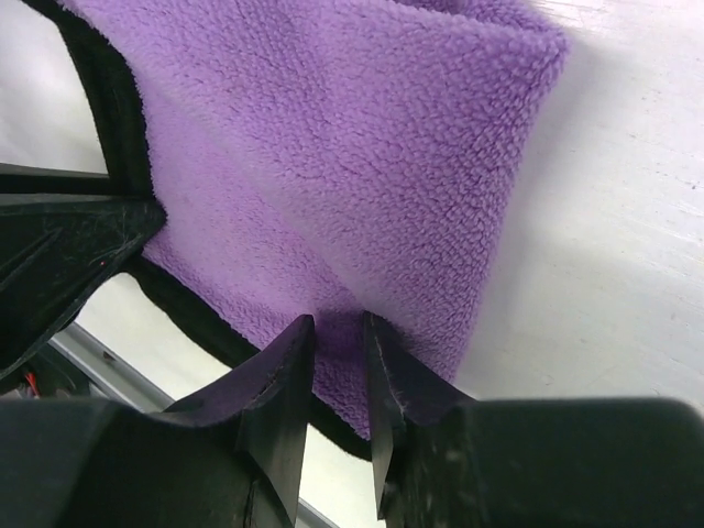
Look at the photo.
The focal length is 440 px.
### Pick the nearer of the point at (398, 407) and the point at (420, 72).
point at (398, 407)

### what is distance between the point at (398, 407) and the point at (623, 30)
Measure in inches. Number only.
3.4

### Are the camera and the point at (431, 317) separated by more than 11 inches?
No.

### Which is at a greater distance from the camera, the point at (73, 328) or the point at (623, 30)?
point at (73, 328)

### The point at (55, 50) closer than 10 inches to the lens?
Yes.

